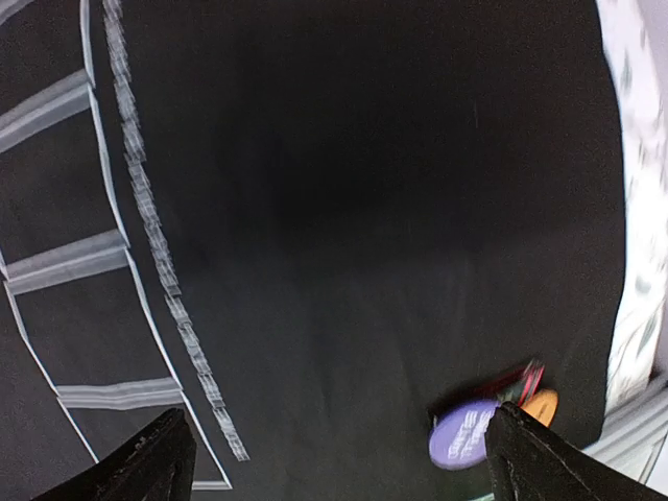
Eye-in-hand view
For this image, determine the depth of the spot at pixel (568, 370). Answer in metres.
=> About 0.175 metres.
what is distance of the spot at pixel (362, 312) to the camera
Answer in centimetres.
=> About 15.5 centimetres.
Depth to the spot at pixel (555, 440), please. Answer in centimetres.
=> About 6.5 centimetres.
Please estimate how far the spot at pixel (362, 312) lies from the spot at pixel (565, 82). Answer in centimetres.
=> About 14.9 centimetres.
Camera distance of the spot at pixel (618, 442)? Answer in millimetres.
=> About 205 millimetres.
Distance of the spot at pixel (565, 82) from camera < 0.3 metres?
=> Yes.
